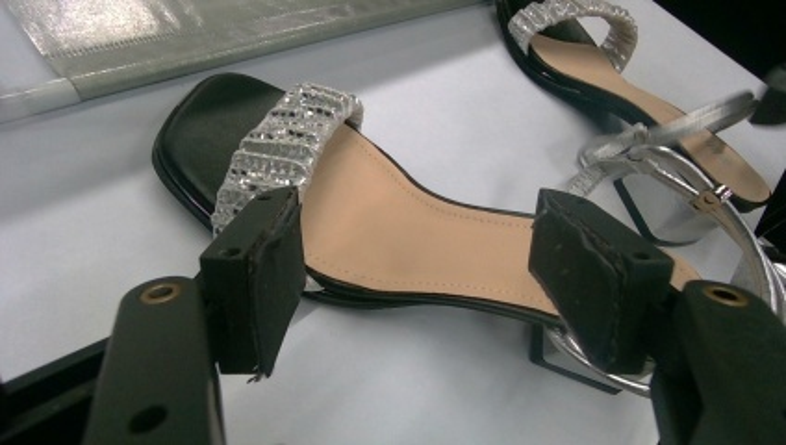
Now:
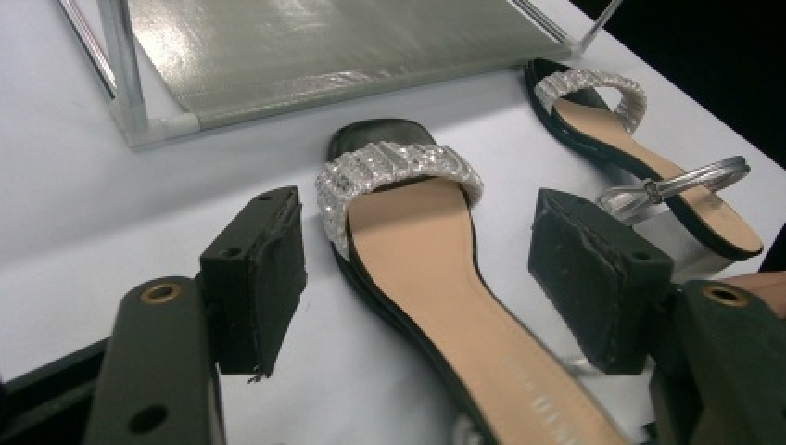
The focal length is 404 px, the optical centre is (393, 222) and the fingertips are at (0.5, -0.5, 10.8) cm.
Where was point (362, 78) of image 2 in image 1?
[298, 23]
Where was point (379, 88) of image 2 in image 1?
[318, 34]
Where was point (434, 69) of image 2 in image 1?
[386, 8]
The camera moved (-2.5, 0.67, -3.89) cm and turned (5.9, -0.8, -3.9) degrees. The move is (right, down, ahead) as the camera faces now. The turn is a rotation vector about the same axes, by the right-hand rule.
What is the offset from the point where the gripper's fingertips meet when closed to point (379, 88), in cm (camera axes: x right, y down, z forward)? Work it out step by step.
Match in image 1: (318, 34)
Lens distortion: small
Without the rotation = (318, 34) rotated by (-5.9, 0.8, 3.9) degrees = (338, 79)
Shift in x = 338 − 379 = -41 px
Pixels from centre = 338 − 393 = -55 px
Depth = (focal length × move right − pixels from centre × move ahead) ÷ shift = (404 × (-2.5) − (-55) × (-3.89)) ÷ (-41) = (-1010 − 213.95) ÷ (-41) = -1223.95 ÷ (-41) = 29.9 cm
Right of the camera = (x − centre x) × depth ÷ focal length = (379 − 393) × 29.9 ÷ 404 = -1.0 cm
Down from the camera = (y − centre y) × depth ÷ focal length = (88 − 222) × 29.9 ÷ 404 = -9.9 cm
Offset = (right, down, depth) − fingertips = (-1.0, -9.9, 29.9) − (0.5, -0.5, 10.8) = (-1.5, -9.4, 19.1) cm
Between the fingers? no
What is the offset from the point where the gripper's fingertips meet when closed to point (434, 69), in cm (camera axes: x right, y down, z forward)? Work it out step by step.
Match in image 1: (386, 8)
Lens distortion: small
Without the rotation = (386, 8) rotated by (-5.9, 0.8, 3.9) degrees = (404, 59)
Shift in x = 404 − 434 = -30 px
Pixels from centre = 404 − 393 = 11 px
Depth = (focal length × move right − pixels from centre × move ahead) ÷ shift = (404 × (-2.5) − 11 × (-3.89)) ÷ (-30) = (-1010 − (-42.79)) ÷ (-30) = -967.21 ÷ (-30) = 32.2 cm
Right of the camera = (x − centre x) × depth ÷ focal length = (434 − 393) × 32.2 ÷ 404 = 3.3 cm
Down from the camera = (y − centre y) × depth ÷ focal length = (69 − 222) × 32.2 ÷ 404 = -12.2 cm
Offset = (right, down, depth) − fingertips = (3.3, -12.2, 32.2) − (0.5, -0.5, 10.8) = (2.8, -11.7, 21.4) cm
Between the fingers? no
